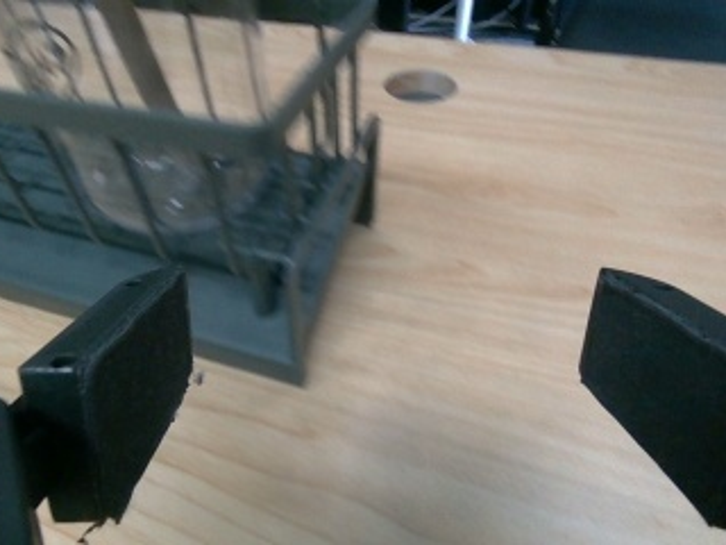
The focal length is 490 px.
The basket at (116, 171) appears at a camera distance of 14 cm.
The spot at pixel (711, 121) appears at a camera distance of 30 cm.
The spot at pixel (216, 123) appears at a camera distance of 11 cm.
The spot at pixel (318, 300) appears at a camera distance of 18 cm.
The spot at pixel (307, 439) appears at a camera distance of 16 cm.
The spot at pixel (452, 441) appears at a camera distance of 16 cm.
